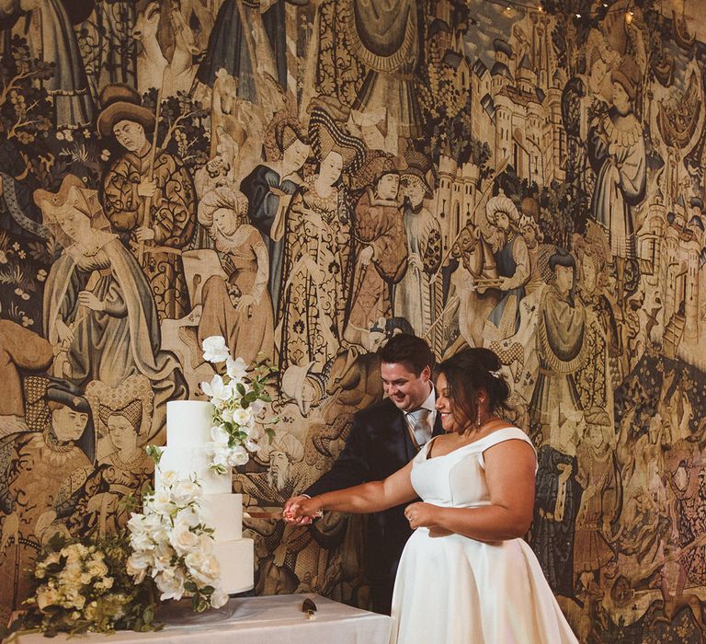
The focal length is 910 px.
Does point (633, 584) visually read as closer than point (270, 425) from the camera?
No

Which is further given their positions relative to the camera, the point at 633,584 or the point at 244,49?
the point at 633,584

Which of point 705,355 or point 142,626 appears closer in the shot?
point 142,626

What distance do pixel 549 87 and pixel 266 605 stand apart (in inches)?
160

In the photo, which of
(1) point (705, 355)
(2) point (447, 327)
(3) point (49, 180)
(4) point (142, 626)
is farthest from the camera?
(1) point (705, 355)

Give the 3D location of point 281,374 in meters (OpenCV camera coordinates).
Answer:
(-0.41, 0.30, 5.23)

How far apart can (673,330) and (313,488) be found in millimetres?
3244

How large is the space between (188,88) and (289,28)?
786mm

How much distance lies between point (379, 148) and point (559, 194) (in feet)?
4.82

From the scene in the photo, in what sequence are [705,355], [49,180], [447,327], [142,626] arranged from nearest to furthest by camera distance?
[142,626], [49,180], [447,327], [705,355]

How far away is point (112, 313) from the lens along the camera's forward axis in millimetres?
4781

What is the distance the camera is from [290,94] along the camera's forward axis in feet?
17.8

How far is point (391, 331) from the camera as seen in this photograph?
18.4ft

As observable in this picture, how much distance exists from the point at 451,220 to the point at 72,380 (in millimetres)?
2617

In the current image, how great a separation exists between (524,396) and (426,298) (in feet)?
3.25

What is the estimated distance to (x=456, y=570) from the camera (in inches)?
165

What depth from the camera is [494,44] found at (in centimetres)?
623

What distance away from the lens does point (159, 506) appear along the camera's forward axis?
3785 millimetres

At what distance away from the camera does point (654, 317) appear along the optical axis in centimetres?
670

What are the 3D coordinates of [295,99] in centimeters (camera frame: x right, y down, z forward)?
(-34, -132, 544)

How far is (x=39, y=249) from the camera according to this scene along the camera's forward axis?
4.62 metres

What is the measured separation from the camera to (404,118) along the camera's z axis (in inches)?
229

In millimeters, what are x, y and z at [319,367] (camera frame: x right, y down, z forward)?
(-196, 265, 5328)
